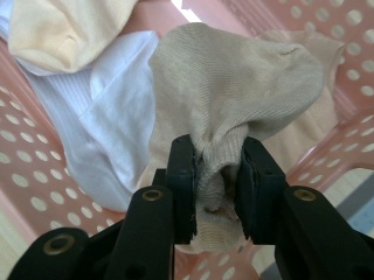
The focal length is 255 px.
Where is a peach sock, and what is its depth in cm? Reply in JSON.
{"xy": [63, 28], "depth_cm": 17.2}
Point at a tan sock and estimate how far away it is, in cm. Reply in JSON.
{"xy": [238, 82], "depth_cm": 11.5}
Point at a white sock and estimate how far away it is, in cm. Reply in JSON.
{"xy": [103, 117], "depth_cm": 15.9}
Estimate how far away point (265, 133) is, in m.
0.125
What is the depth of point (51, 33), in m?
0.171
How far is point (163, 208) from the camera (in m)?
0.066
